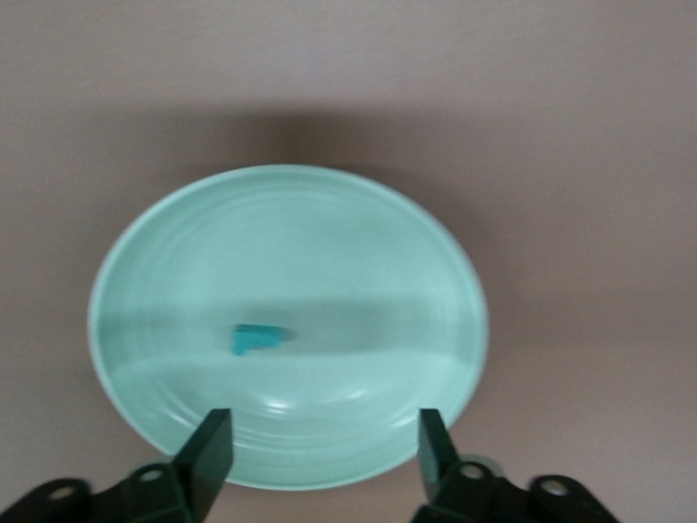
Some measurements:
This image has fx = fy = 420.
how far should the hand go to the side and up or down to be in front of the plate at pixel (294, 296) Answer: 0.021 m to the left and 0.040 m up
What is the remaining forward travel for the fingers to reach the plate? Answer: About 0.070 m
